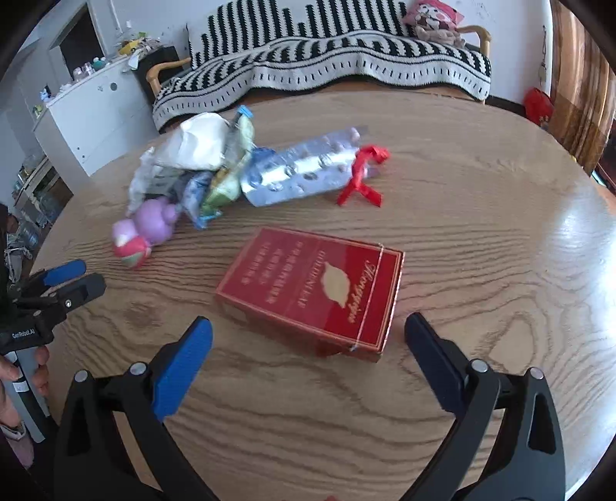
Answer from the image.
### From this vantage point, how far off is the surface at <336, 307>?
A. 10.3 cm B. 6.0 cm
A

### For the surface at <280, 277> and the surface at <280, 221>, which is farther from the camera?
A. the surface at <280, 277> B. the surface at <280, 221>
B

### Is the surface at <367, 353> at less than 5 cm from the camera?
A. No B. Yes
A

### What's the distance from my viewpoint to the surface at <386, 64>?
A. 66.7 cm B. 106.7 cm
A

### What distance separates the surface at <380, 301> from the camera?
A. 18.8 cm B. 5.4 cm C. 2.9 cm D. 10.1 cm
D

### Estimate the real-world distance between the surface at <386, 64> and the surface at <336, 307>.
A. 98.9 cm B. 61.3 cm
A

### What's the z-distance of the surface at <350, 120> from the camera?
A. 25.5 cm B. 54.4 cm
A

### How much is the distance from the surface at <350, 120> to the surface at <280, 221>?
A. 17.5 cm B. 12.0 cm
A

